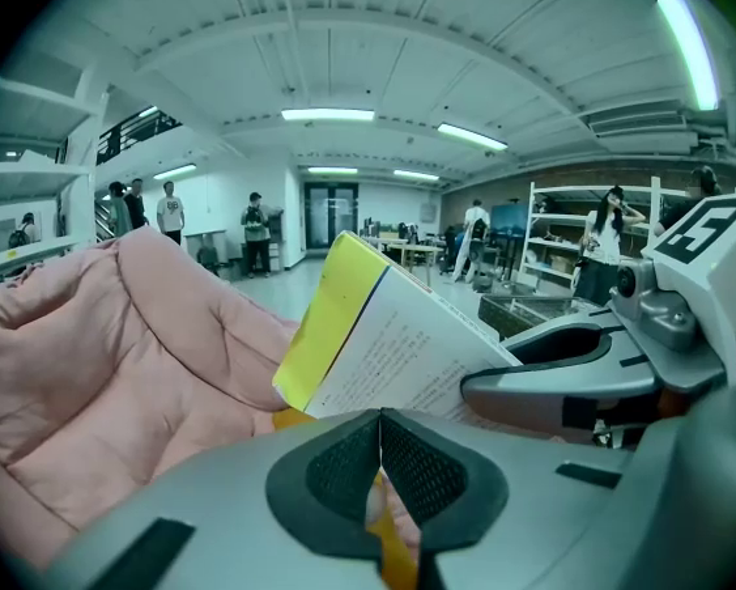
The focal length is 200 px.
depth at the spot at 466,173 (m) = 4.98
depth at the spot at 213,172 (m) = 3.58
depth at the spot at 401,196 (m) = 5.76
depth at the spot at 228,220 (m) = 3.97
